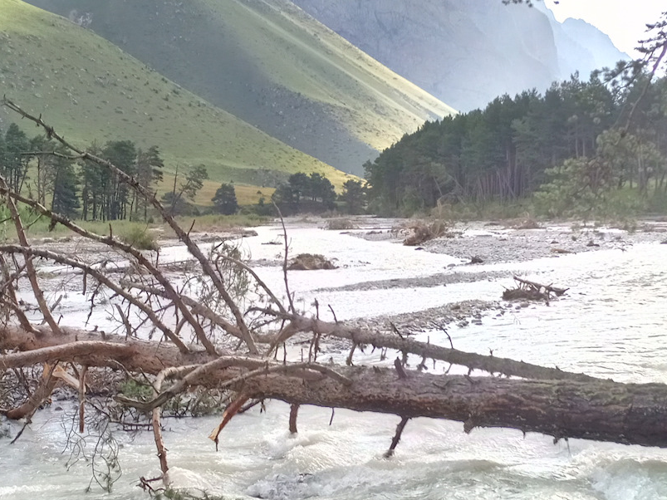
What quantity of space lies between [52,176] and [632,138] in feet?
24.7

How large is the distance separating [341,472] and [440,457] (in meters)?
1.23

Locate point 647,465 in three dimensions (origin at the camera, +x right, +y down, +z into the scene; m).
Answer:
(3.40, 2.34, 9.64)

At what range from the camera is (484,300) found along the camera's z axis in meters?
23.2

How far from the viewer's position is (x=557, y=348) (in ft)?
52.7

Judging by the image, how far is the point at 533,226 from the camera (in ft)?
210

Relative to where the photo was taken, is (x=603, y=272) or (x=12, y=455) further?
(x=603, y=272)

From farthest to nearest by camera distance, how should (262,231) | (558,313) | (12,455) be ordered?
1. (262,231)
2. (558,313)
3. (12,455)

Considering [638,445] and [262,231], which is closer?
[638,445]

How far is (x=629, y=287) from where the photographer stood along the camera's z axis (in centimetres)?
2552

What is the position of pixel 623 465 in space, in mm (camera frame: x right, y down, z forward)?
(3169, 2359, 9732)

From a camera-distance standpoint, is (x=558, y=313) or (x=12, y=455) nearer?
(x=12, y=455)

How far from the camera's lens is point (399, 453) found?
34.8ft

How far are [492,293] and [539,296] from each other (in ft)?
6.73

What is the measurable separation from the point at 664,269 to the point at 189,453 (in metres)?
23.2

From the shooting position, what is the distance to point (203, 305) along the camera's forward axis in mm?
12147

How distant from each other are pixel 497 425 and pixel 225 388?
3.05 meters

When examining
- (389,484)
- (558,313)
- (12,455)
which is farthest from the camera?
(558,313)

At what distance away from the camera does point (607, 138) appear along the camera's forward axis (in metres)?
10.3

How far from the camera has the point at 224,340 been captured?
15.0 metres

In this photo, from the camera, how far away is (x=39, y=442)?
11746 millimetres

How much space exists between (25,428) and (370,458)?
4.69 metres

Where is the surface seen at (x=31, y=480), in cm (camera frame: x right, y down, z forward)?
(-334, 256, 995)
